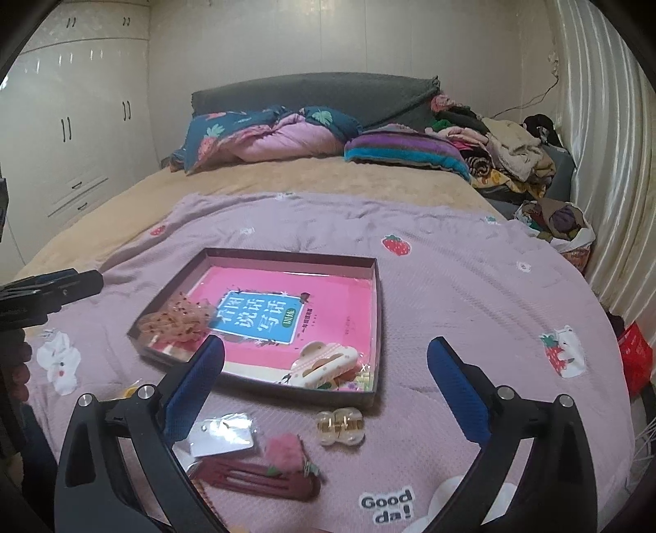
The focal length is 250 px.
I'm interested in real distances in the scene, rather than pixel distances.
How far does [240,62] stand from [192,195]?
195.6cm

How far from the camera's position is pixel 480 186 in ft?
4.266

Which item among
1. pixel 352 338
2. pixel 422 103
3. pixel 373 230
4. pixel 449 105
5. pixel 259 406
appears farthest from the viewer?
pixel 422 103

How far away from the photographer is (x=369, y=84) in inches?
62.88

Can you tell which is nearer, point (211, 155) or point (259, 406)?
point (259, 406)

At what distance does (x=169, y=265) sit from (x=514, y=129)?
210.0 centimetres

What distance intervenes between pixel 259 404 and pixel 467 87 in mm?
2461

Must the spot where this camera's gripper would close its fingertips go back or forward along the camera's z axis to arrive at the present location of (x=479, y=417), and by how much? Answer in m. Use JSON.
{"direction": "back", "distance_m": 0.070}

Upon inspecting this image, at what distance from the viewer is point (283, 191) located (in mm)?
781

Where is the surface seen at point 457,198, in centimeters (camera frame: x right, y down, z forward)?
(44.4, -24.1, 74.5)

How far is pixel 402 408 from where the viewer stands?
0.218 metres

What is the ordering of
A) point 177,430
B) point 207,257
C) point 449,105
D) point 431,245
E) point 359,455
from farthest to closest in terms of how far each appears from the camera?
point 449,105 → point 431,245 → point 207,257 → point 359,455 → point 177,430

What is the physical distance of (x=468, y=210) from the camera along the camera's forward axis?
659 mm

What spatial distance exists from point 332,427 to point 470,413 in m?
0.161

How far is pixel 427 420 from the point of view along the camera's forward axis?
202 millimetres

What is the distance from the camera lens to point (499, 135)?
1.252 meters

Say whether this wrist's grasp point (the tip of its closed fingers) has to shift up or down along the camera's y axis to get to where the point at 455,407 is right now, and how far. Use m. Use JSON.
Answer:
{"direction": "down", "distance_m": 0.017}

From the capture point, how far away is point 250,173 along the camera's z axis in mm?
1045

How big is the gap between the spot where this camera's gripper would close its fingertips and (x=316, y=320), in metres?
0.196

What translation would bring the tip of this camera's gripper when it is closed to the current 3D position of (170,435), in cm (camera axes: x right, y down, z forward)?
(-5.0, 1.5, -7.5)

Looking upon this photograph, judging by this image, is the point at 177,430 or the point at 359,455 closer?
the point at 177,430

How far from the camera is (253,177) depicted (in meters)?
0.972

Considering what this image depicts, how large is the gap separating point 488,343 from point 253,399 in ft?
0.956

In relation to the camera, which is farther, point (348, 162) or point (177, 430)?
point (348, 162)

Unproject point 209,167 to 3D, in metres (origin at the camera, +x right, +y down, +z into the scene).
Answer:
(-0.661, -0.579, 1.238)

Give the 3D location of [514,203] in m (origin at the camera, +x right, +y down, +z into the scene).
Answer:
(1.266, -0.439, 1.297)

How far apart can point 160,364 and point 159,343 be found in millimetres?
35
